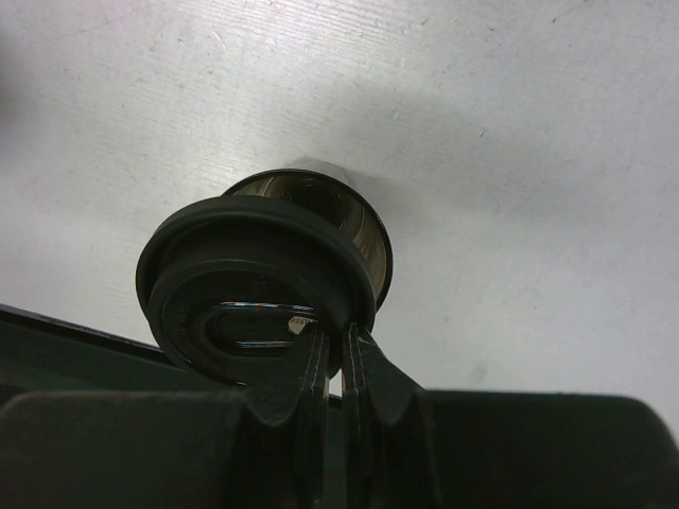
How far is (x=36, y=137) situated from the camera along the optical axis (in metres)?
0.26

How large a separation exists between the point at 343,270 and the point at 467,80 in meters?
0.16

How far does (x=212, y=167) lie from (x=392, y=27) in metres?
0.14

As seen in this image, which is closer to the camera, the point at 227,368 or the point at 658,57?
the point at 227,368

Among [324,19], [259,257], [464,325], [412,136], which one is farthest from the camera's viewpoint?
[464,325]

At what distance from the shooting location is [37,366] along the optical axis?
1.111ft

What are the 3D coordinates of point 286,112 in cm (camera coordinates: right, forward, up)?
(-3.0, 25.2, 8.5)

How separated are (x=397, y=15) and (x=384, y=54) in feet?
0.07

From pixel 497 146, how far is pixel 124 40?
0.751 ft

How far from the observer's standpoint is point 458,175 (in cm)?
26.3

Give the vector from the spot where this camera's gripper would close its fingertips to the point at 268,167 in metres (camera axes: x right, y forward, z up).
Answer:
(-0.041, 0.116, 0.073)

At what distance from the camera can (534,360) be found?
1.038ft

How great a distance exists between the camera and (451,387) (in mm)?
329

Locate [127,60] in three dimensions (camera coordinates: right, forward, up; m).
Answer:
(-0.123, 0.243, 0.113)

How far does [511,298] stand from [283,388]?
255mm

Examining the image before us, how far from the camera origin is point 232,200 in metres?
0.14

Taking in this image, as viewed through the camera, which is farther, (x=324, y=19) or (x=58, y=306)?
(x=58, y=306)

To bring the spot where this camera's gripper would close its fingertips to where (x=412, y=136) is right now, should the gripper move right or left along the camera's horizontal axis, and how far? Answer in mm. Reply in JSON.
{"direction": "right", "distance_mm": 49}

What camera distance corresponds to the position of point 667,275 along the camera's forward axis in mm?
284

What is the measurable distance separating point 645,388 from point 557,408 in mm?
380

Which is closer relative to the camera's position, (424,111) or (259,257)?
(259,257)

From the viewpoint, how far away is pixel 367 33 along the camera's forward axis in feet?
0.76

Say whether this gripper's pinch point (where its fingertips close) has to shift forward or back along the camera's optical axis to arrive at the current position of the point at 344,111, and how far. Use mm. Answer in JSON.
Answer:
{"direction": "forward", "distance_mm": 101}

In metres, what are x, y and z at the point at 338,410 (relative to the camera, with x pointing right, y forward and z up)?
(0.001, 0.342, -0.130)

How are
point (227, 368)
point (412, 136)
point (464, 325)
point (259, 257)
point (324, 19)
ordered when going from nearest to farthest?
point (259, 257)
point (227, 368)
point (324, 19)
point (412, 136)
point (464, 325)

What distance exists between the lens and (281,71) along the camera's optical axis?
9.56 inches

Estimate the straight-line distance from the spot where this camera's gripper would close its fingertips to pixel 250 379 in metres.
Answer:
0.05
